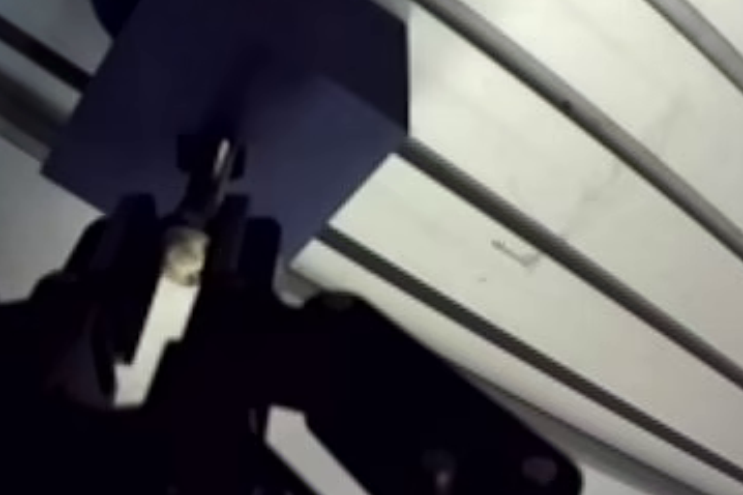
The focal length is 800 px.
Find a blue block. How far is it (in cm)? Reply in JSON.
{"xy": [257, 56], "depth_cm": 19.0}
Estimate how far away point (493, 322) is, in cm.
32.2
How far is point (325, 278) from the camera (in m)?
0.32
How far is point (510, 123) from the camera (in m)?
0.27
